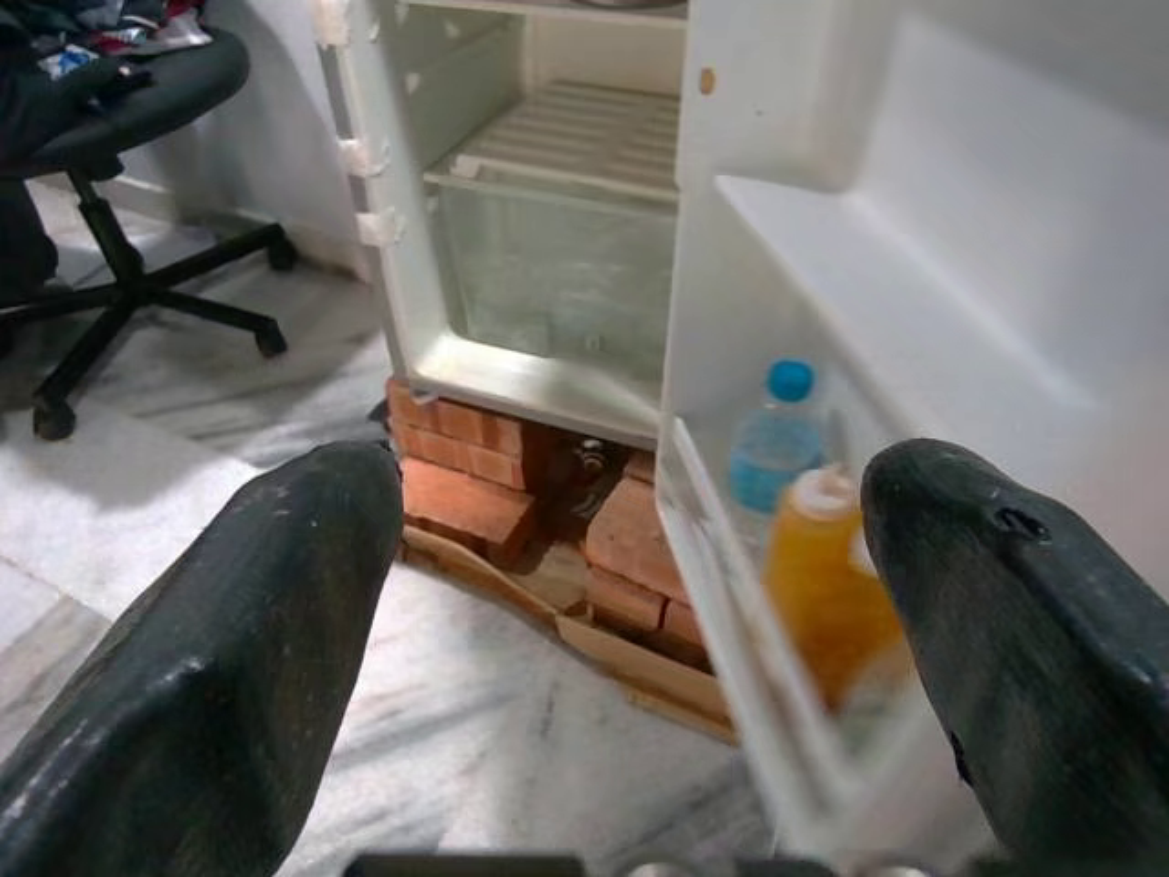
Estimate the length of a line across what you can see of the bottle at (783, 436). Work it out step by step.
True size ≈ 10.3 cm
Edges: (746, 507), (813, 381)
Size in the image = √((813 - 746)² + (507 - 381)²) = 143 px
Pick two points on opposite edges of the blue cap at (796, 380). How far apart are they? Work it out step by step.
True size ≈ 3.2 cm
Edges: (768, 380), (813, 380)
Size in the image = 813 - 768 = 45 px
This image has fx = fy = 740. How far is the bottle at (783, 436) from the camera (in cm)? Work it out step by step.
Distance from the camera = focal length · true size / size in the image = 740 · 10.3 / 143 = 53.3 cm
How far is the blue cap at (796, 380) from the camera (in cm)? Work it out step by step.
Distance from the camera = focal length · true size / size in the image = 740 · 3.2 / 45 = 52.6 cm
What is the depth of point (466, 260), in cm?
87.4
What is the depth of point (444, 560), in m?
0.954
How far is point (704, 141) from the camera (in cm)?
46.4
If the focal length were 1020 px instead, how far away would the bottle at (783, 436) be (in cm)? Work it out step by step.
Distance from the camera = focal length · true size / size in the image = 1020 · 10.3 / 143 = 73.5 cm
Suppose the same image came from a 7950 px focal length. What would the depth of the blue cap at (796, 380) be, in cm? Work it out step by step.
Distance from the camera = focal length · true size / size in the image = 7950 · 3.2 / 45 = 565.3 cm
